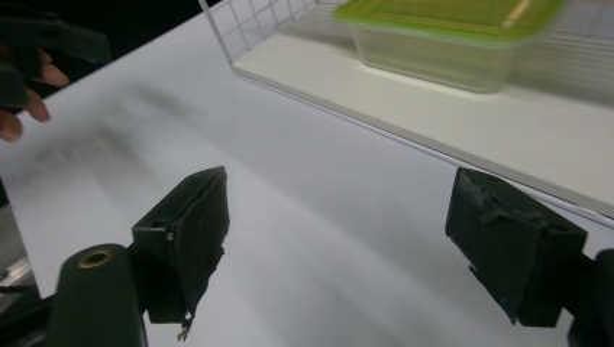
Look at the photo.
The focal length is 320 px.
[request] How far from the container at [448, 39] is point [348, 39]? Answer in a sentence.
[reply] I get 14.4cm.
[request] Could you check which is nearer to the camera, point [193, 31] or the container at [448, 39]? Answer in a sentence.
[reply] The container at [448, 39] is nearer the lens.
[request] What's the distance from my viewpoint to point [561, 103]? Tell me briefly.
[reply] About 20.9cm.
